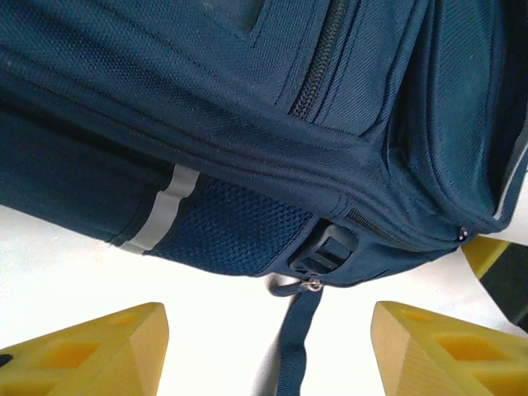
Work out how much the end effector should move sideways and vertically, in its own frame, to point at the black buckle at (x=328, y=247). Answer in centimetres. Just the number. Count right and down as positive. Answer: (3.3, 2.9)
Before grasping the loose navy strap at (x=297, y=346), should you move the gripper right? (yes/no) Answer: Yes.
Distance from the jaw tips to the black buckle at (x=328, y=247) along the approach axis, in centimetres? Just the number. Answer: 7.9
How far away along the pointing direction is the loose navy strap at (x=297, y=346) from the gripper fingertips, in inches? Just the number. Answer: 3.9
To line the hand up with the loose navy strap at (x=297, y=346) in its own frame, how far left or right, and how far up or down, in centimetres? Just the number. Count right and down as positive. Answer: (2.2, 13.2)
